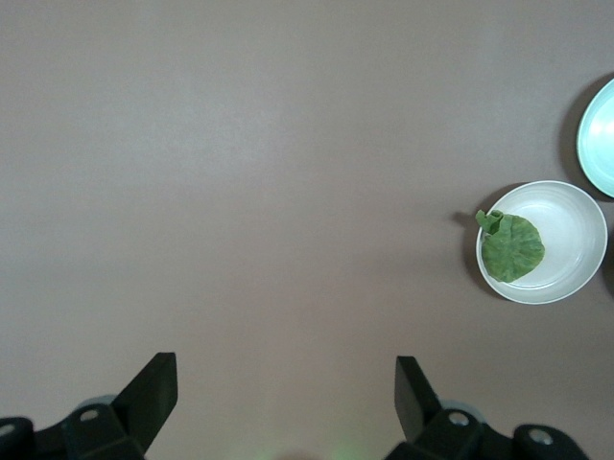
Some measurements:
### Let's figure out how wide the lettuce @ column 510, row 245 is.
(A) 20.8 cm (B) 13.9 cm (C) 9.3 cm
C

